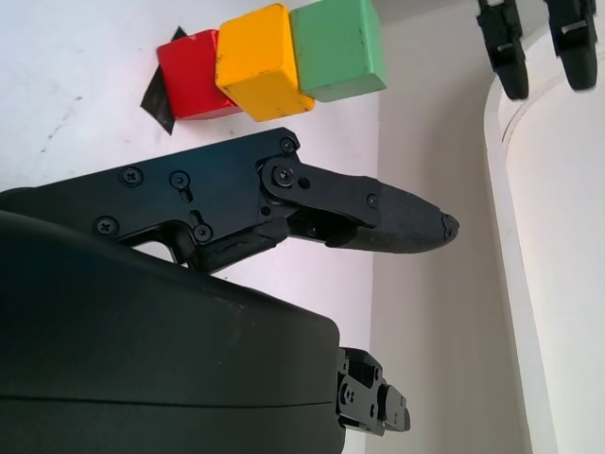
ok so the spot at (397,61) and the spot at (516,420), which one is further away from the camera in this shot the spot at (397,61)
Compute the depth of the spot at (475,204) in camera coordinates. 867 mm
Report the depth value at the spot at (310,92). 239 mm
